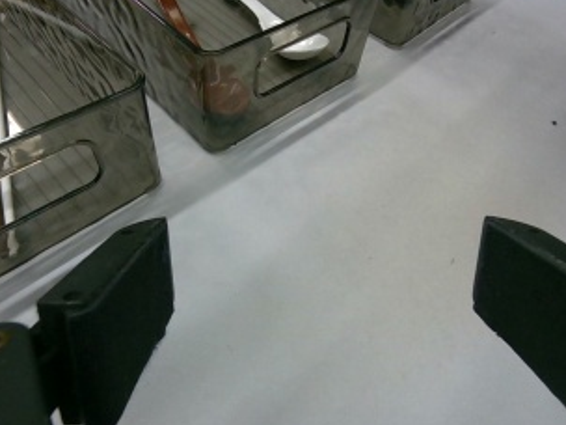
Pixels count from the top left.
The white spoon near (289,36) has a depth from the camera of 23.5cm.
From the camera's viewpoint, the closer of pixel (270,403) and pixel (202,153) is pixel (270,403).
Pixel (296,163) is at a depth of 27.1cm.
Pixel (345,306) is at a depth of 21.7cm.
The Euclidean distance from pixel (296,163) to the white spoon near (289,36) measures 7.9cm.
